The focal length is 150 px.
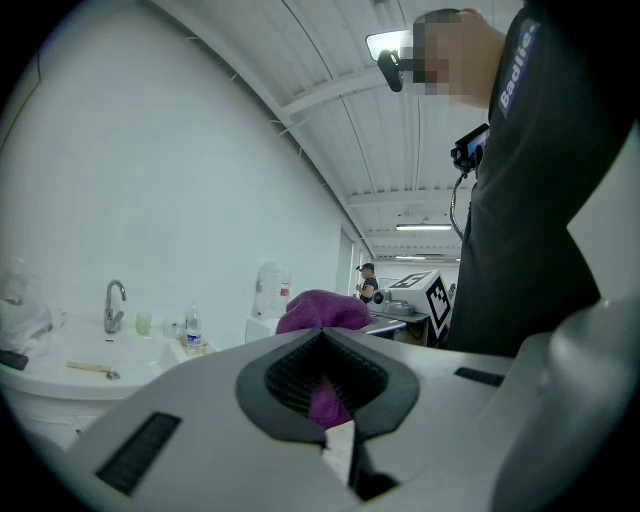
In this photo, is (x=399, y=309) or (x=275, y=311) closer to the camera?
(x=399, y=309)

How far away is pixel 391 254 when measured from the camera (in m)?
4.79

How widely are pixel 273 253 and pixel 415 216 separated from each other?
3280 millimetres

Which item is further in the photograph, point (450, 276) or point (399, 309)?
point (450, 276)

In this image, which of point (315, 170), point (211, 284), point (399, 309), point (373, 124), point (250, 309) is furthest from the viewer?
point (315, 170)

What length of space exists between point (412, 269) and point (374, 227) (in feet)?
7.72

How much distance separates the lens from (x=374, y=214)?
339.6cm

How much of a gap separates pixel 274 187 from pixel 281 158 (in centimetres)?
38.7

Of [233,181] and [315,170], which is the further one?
[315,170]

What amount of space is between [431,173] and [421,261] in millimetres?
3855

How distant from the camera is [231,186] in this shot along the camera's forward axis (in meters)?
1.00

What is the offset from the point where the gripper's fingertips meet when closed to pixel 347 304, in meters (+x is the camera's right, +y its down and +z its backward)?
(0.018, -0.007, -0.027)

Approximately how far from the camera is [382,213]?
3278 mm

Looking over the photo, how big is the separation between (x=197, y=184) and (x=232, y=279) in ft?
2.35

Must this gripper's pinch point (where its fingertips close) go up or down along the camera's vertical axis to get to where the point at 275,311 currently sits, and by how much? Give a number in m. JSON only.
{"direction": "down", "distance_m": 0.401}

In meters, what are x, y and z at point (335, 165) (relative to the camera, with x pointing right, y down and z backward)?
(0.237, -1.403, -2.129)

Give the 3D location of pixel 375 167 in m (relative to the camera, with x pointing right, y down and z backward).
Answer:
(0.845, -1.353, -2.039)

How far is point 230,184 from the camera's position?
99.1cm

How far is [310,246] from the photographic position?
2033 millimetres

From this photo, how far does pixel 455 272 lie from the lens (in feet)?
14.00

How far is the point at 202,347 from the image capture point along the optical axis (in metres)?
0.56

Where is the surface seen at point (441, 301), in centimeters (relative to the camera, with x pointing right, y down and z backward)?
(15.7, 6.0, -16.1)

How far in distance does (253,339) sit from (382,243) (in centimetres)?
466.9

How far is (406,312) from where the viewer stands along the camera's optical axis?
155 millimetres

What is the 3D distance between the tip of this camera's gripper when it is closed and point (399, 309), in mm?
100

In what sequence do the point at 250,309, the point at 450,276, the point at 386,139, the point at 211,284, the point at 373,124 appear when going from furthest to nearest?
the point at 450,276 → the point at 386,139 → the point at 373,124 → the point at 250,309 → the point at 211,284

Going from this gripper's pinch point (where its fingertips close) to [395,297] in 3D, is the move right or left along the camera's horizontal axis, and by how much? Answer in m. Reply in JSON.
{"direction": "right", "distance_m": 0.091}
